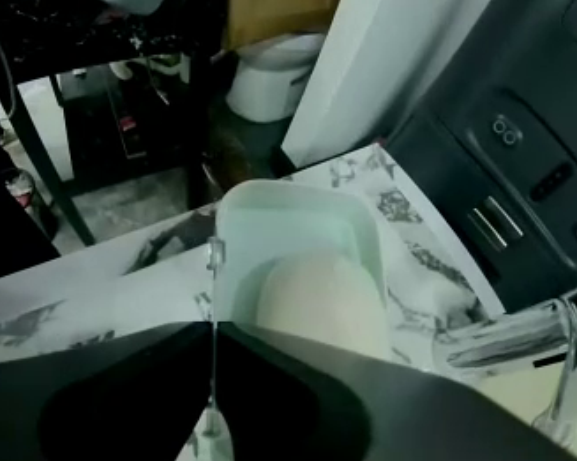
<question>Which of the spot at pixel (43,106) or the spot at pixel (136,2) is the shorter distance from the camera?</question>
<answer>The spot at pixel (136,2).</answer>
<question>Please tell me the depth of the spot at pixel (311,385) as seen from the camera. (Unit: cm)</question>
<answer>~6.5 centimetres.</answer>
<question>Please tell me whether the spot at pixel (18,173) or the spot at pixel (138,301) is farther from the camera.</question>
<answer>The spot at pixel (18,173).</answer>
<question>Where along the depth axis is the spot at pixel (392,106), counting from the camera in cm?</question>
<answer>~83.8 centimetres.</answer>
